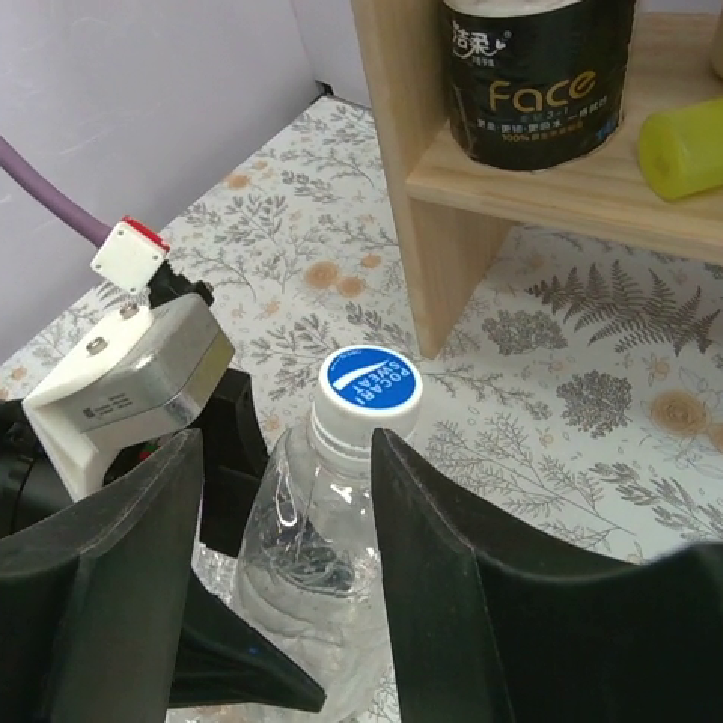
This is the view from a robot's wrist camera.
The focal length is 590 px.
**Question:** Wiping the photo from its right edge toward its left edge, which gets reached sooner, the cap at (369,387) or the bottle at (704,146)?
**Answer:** the bottle

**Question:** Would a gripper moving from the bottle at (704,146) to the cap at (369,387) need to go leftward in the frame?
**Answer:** yes

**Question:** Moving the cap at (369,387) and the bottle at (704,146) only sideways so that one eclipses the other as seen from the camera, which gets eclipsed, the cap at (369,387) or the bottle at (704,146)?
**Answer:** the bottle

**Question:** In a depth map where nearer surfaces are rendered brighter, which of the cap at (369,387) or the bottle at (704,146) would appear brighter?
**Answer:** the cap

